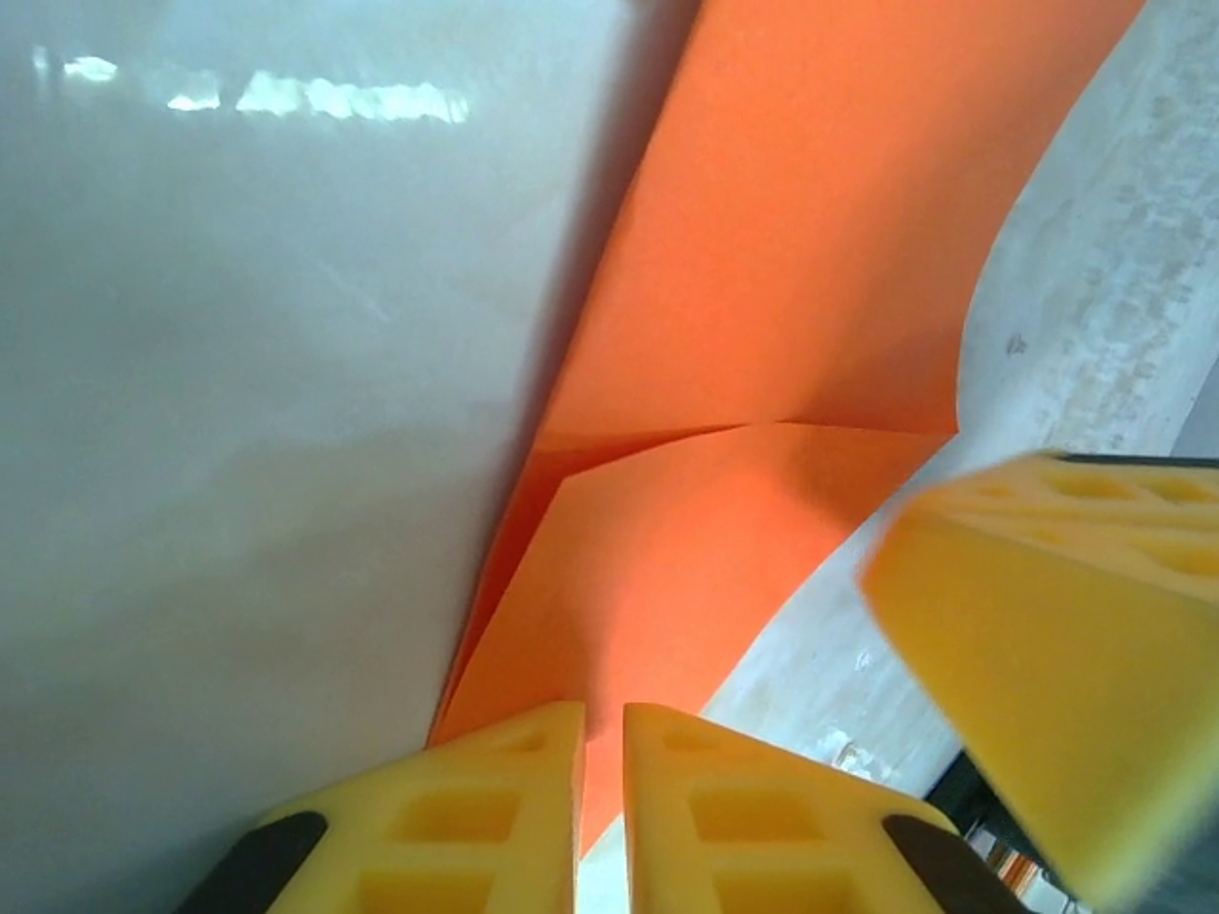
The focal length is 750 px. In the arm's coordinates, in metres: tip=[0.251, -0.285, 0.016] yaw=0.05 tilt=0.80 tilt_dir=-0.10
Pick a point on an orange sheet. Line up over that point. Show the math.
Orange sheet: at (844, 151)
Spot straight below the gripper: (588, 724)
Gap right in the picture ≈ 0.041 m
Gap up in the picture ≈ 0.064 m
Picture right, in the arm's axes = (cos(yaw), sin(yaw)) = (cos(0.05), sin(0.05)) = (0.999, 0.050)
Picture up, in the arm's axes = (-sin(yaw), cos(yaw)) = (-0.050, 0.999)
Move = gap right * picture right + gap up * picture up = 0.041 * (0.999, 0.050) + 0.064 * (-0.050, 0.999) = (0.038, 0.066) m
New position = tip + move = (0.251, -0.285) + (0.038, 0.066) = (0.289, -0.219) m
Length of the move = sqrt(0.038^2 + 0.066^2) = 0.076 m
Lined up before the move (within 0.02 m)? 0.076 >= 0.02, so no
